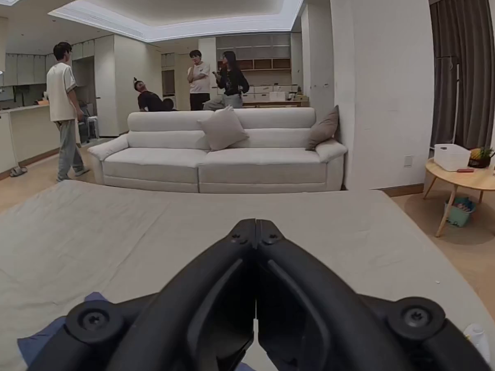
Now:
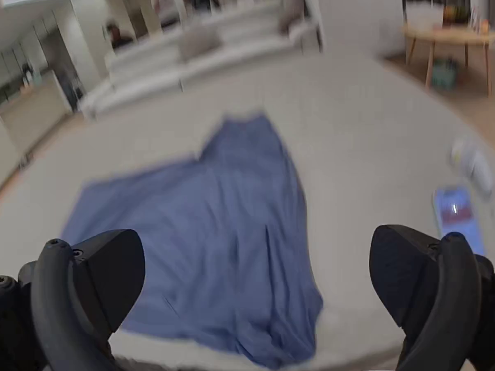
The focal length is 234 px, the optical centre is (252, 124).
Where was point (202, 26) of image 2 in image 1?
[232, 118]
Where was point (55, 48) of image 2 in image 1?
[85, 74]
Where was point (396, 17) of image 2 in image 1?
[422, 152]
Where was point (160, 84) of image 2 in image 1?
[176, 164]
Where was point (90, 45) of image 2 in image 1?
[118, 87]
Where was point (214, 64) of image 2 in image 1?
[236, 163]
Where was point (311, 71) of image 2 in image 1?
[342, 217]
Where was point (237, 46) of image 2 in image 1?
[262, 150]
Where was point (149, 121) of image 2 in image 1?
[164, 224]
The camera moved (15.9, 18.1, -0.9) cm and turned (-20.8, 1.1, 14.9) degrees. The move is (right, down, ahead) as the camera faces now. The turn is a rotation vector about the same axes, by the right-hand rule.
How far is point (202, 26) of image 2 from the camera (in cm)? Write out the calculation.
Match in image 1: (232, 118)
Lens distortion: too large to triangulate
Depth by eye ~ 233.8 cm
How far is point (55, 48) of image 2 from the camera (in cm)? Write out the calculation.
Match in image 1: (85, 74)
Lens distortion: too large to triangulate
Depth by eye ~ 430.2 cm
